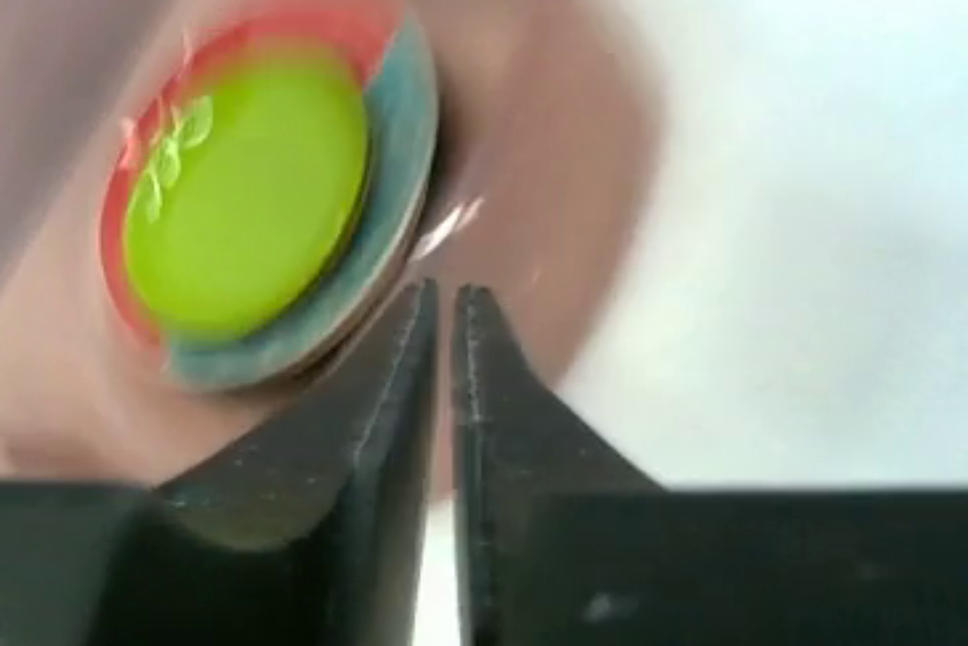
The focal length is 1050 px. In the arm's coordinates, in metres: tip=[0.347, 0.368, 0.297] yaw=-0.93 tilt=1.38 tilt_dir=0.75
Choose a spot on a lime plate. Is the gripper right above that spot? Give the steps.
Lime plate: pixel (251, 195)
Spot straight below the gripper: (850, 554)
Error right in the picture ≈ -0.245 m
Error up in the picture ≈ 0.172 m
Picture right, in the arm's axes = (cos(yaw), sin(yaw)) = (cos(-0.93), sin(-0.93)) = (0.598, -0.802)
Picture up, in the arm's axes = (-sin(yaw), cos(yaw)) = (0.802, 0.598)
Move = error right × picture right + error up × picture up = -0.245 × (0.598, -0.802) + 0.172 × (0.802, 0.598) = (-0.009, 0.299) m
New position = tip + move = (0.347, 0.368) + (-0.009, 0.299) = (0.338, 0.667) m
Length of the move = √((-0.009)² + 0.299²) = 0.299 m
Lined up (within 0.02 m)? 0.299 ≥ 0.02, so no
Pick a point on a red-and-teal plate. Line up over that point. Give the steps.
Red-and-teal plate: pixel (405, 112)
Spot straight below the gripper: (850, 554)
Error right in the picture ≈ -0.165 m
Error up in the picture ≈ 0.200 m
Picture right, in the arm's axes = (cos(yaw), sin(yaw)) = (cos(-0.93), sin(-0.93)) = (0.598, -0.802)
Picture up, in the arm's axes = (-sin(yaw), cos(yaw)) = (0.802, 0.598)
Move = error right × picture right + error up × picture up = -0.165 × (0.598, -0.802) + 0.200 × (0.802, 0.598) = (0.062, 0.252) m
New position = tip + move = (0.347, 0.368) + (0.062, 0.252) = (0.409, 0.620) m
Length of the move = √(0.062² + 0.252²) = 0.260 m
Already lined up (within 0.02 m)? 0.260 ≥ 0.02, so no
